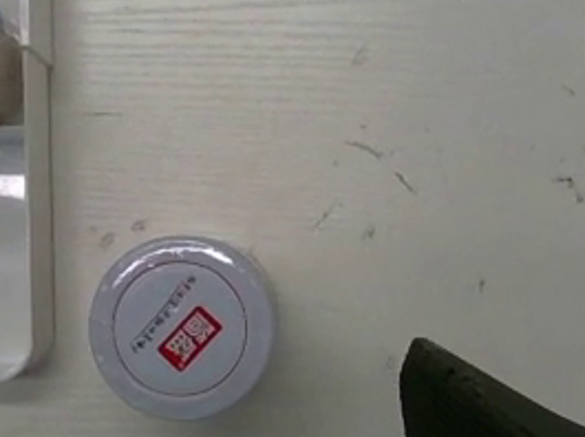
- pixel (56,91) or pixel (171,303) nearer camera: Pixel (171,303).
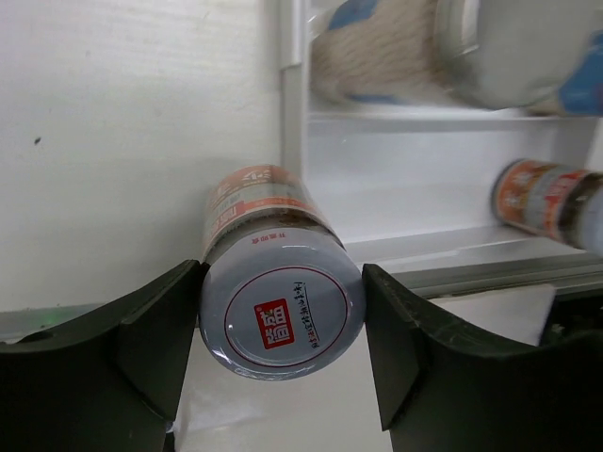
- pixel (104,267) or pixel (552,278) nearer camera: Pixel (104,267).
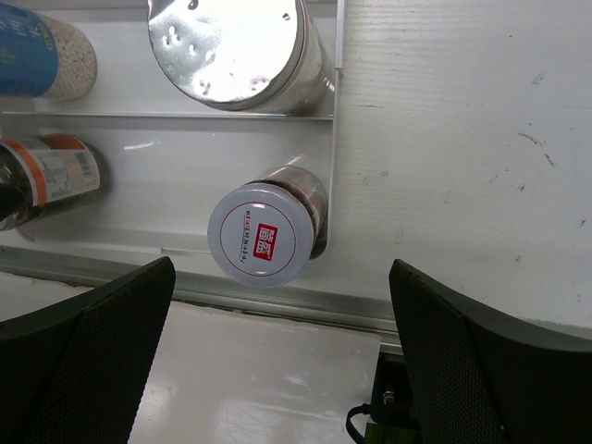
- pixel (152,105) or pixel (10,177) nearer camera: Pixel (10,177).
